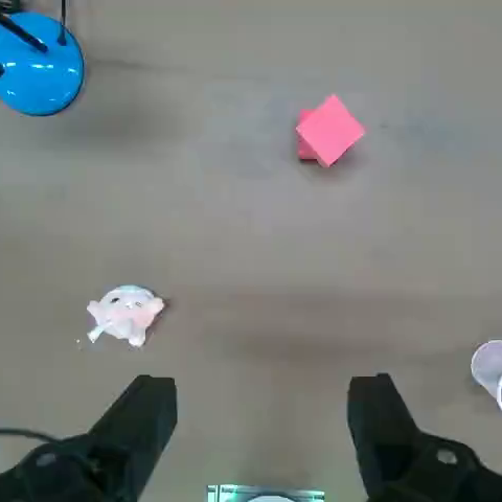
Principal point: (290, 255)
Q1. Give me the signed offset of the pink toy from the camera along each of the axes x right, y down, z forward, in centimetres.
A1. (-23.0, 8.2, 56.0)

